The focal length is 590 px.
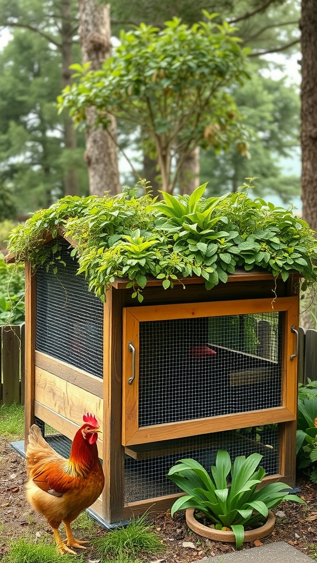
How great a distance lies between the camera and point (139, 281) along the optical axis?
9.77 ft

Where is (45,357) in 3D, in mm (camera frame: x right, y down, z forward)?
(-810, 546, 4254)

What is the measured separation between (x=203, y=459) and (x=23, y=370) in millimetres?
2946

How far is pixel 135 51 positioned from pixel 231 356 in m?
6.44

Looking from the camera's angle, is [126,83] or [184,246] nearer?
[184,246]

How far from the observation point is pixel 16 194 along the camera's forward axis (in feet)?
80.8

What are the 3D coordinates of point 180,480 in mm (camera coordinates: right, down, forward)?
(129, 1150, 3434)

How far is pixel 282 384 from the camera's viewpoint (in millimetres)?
3777

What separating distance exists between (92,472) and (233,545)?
854mm

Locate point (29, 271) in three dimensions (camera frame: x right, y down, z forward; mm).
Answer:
(-963, -76, 4434)

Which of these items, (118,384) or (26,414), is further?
(26,414)

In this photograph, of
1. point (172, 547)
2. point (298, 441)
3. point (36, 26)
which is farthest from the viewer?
point (36, 26)

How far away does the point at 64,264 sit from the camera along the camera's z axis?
3867mm

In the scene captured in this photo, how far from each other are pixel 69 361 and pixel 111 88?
6251 mm

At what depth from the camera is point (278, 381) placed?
378 centimetres

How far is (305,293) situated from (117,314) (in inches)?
126

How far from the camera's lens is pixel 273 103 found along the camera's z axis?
88.5 feet

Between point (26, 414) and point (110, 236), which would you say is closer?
point (110, 236)

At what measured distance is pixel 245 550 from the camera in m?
3.08

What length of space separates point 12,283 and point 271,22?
1530 cm

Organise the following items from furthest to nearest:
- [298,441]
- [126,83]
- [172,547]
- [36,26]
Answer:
[36,26] → [126,83] → [298,441] → [172,547]

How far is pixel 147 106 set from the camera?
9945 mm

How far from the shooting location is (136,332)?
323 centimetres
